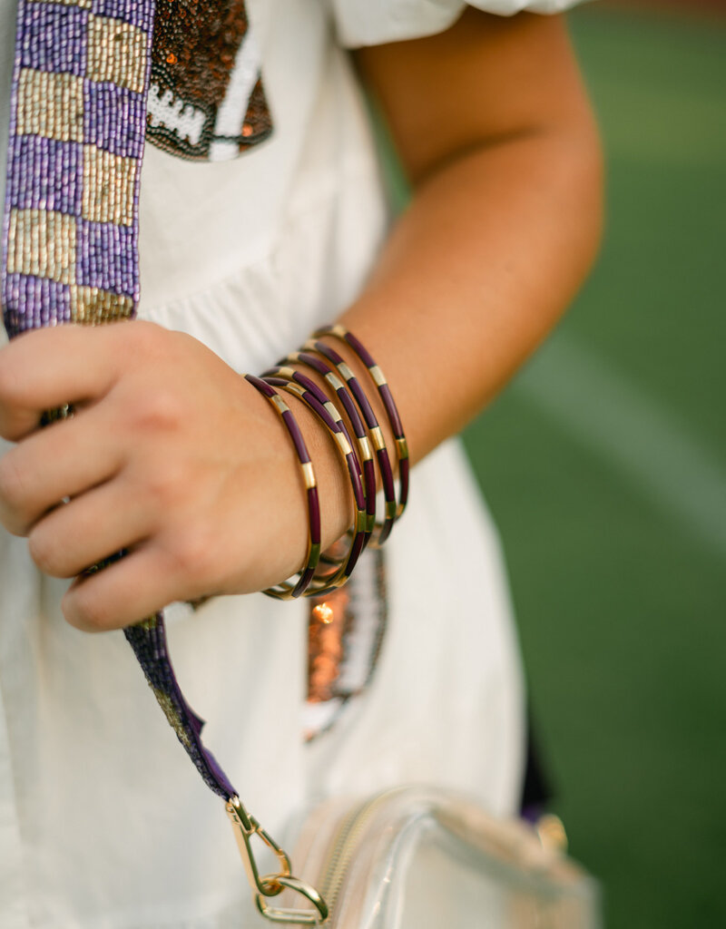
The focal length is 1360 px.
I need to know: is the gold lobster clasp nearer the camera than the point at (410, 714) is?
yes
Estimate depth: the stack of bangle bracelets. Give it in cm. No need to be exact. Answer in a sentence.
The photo places the stack of bangle bracelets at a depth of 40 centimetres.
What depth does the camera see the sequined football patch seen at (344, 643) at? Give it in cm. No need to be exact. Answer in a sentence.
Along the camera's viewing axis, the sequined football patch seen at (344, 643) is 50 centimetres out.
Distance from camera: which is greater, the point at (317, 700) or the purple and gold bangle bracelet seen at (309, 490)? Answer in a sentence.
Of the point at (317, 700) and the purple and gold bangle bracelet seen at (309, 490), the one farther from the camera is the point at (317, 700).
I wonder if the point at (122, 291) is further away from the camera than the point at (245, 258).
no
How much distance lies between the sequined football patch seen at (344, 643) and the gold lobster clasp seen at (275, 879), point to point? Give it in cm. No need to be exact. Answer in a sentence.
The straight-line distance between the sequined football patch seen at (344, 643) and the gold lobster clasp seen at (275, 879) is 11 centimetres.
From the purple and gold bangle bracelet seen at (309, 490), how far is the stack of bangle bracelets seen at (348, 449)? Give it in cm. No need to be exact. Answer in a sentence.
The straight-line distance between the purple and gold bangle bracelet seen at (309, 490) and the stack of bangle bracelets seen at (348, 449) is 2 centimetres.
